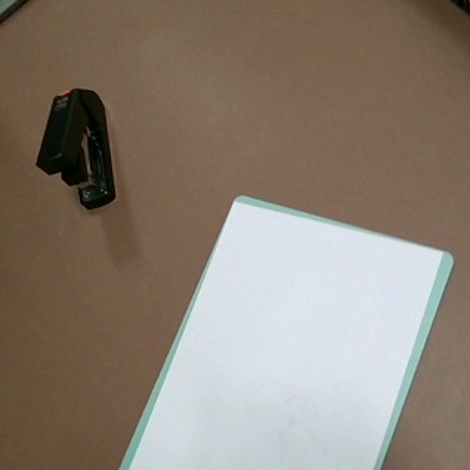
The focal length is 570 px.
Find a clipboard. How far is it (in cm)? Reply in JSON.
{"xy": [294, 385], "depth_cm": 50.6}
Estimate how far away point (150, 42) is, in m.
0.668
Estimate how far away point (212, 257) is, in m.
0.565
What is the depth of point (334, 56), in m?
0.591
